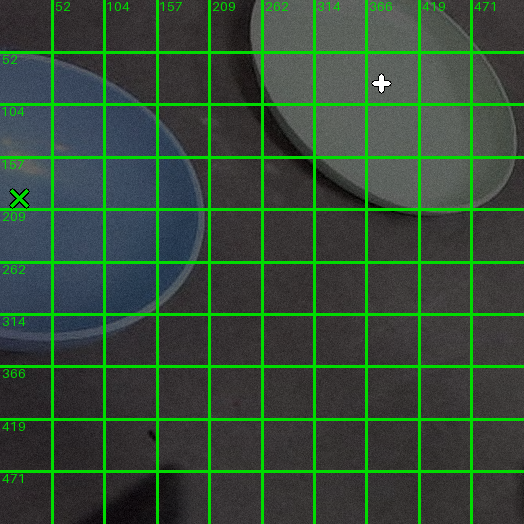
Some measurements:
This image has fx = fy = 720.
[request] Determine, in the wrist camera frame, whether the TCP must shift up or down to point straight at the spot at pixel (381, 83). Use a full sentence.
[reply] As shown by the wrist cam, the gripper reaches the spot at pixel (381, 83) in aim by moving up.
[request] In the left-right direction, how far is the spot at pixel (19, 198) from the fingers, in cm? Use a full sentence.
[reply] The off-center distance of the spot at pixel (19, 198) from the gripper centerline is 15.4cm to the left.
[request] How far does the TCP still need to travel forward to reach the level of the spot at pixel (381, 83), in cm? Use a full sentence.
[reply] The gripper's remaining advance to be level with the spot at pixel (381, 83) is 41.8cm.
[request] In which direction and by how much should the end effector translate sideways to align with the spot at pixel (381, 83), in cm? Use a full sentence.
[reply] Relative to the jaws, the side-to-side position of the spot at pixel (381, 83) is 1.7cm to the right.
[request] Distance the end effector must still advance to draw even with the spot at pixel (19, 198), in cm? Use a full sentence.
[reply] Along the tool axis, the spot at pixel (19, 198) sits beyond the tool tip by 22.3cm.
